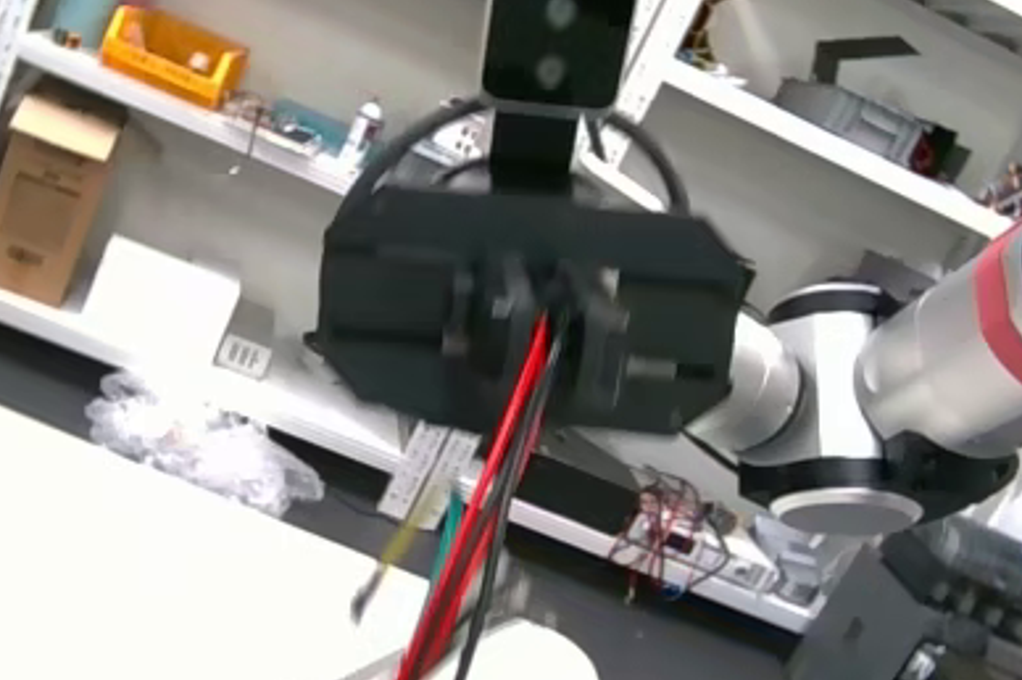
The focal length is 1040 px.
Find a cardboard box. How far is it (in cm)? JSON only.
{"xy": [56, 164], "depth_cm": 251.8}
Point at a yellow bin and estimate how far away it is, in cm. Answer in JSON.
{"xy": [154, 46], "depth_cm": 260.0}
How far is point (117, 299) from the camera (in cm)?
257.6
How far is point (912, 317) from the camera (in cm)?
47.7
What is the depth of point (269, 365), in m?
2.860
